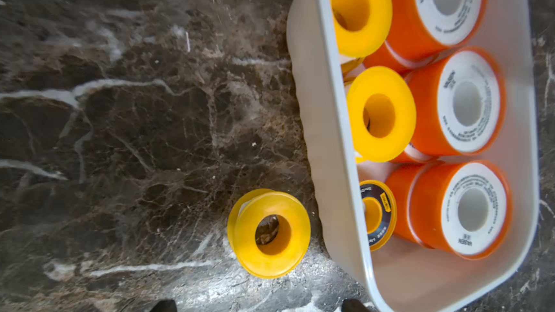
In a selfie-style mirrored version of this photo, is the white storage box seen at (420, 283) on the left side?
Yes.
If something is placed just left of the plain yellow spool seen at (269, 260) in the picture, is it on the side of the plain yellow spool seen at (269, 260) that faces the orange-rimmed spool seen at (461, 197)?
No.
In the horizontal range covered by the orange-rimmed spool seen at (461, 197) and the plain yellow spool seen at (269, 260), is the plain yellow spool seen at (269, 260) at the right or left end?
Left.
